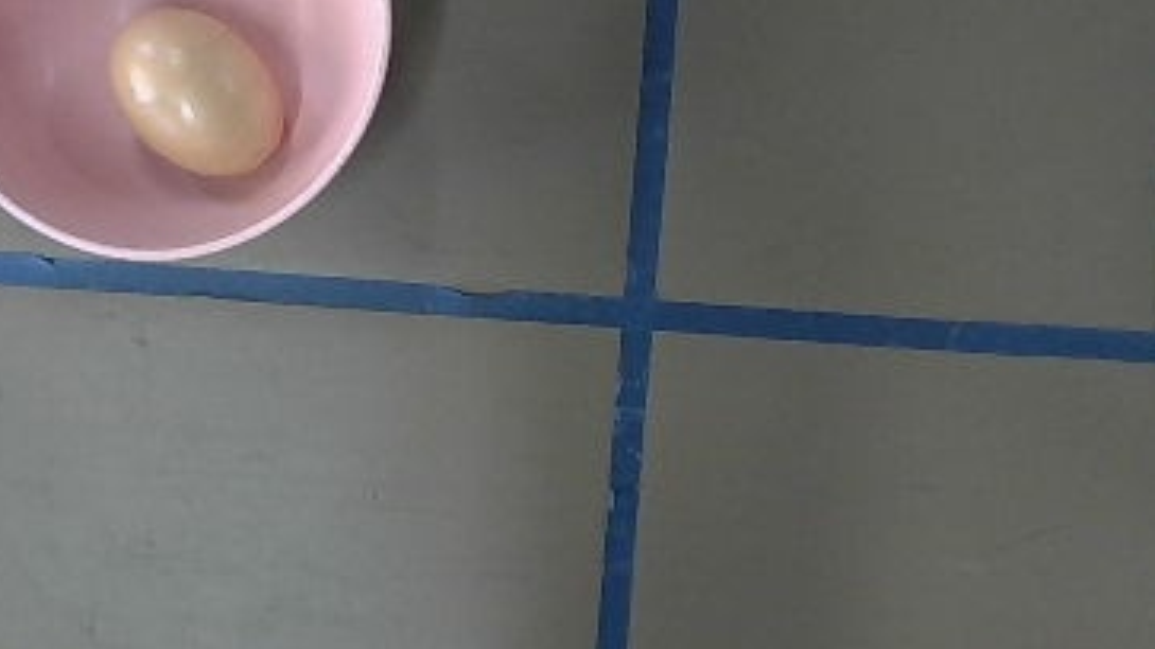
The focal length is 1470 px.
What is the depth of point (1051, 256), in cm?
45.9
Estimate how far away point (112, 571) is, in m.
0.477
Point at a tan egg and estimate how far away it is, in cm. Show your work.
Pixel: (198, 97)
Opposite edges: (130, 26), (263, 159)
Span in the image = sqrt((263 - 130)^2 + (159 - 26)^2) = 188 px
Real span: about 5.6 cm
Distance = focal length * real span / span in the image = 1470 * 5.6 / 188 = 43.8 cm
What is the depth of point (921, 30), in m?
0.458
